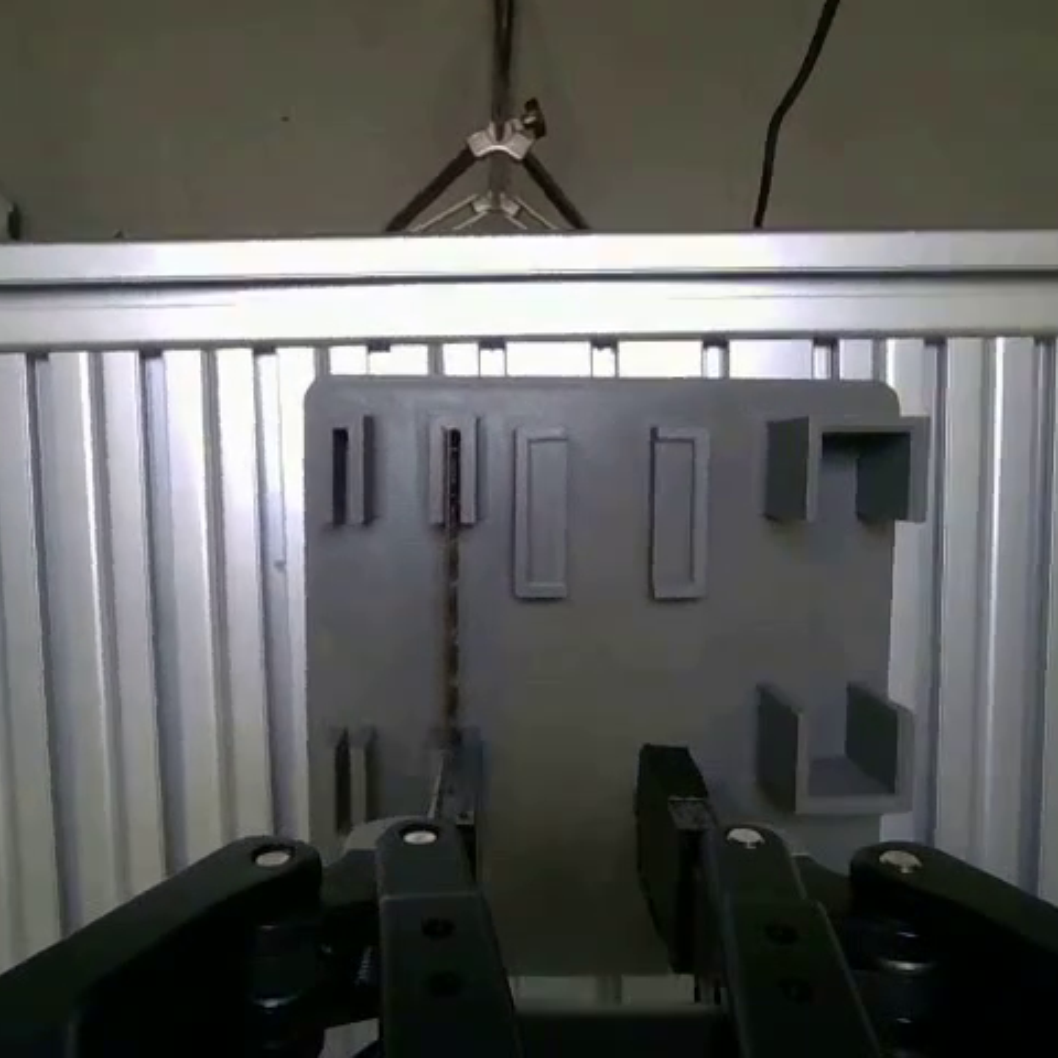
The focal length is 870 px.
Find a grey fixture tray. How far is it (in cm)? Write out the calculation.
Position in the image: (679, 541)
Endpoints: (616, 380), (616, 970)
Span in pixels = 970 - 380 = 590 px
Actual span: about 21.5 cm
Depth = focal length * actual span / span in pixels = 870 * 21.5 / 590 = 31.7 cm
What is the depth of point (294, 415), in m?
0.306
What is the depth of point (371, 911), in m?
0.104
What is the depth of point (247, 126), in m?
1.039
